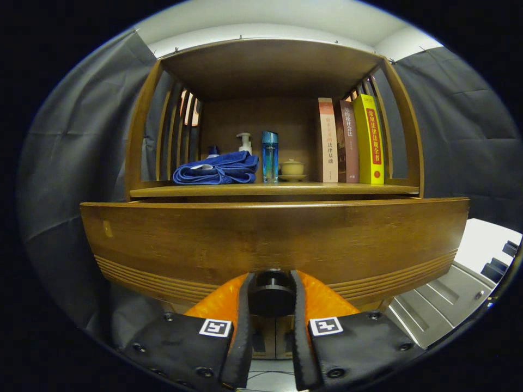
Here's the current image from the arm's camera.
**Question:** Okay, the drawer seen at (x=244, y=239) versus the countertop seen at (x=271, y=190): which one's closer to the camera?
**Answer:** the drawer

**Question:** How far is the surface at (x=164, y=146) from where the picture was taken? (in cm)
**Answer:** 41.3 cm

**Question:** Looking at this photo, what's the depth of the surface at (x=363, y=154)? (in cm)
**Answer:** 40.8 cm

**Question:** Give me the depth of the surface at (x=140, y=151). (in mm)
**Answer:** 308 mm

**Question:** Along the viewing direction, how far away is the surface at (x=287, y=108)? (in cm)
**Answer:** 61.0 cm

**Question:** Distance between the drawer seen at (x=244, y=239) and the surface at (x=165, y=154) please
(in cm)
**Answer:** 40.7 cm

